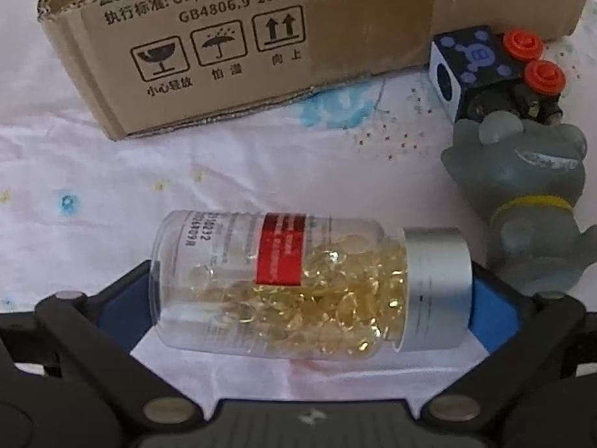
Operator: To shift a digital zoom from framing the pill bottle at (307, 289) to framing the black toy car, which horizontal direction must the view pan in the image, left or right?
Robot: Right.
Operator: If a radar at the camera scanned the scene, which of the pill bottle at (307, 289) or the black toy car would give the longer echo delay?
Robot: The black toy car.
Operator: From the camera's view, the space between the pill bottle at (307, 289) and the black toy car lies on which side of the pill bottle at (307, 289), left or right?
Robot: Right.
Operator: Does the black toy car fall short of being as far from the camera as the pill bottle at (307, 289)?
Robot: No.
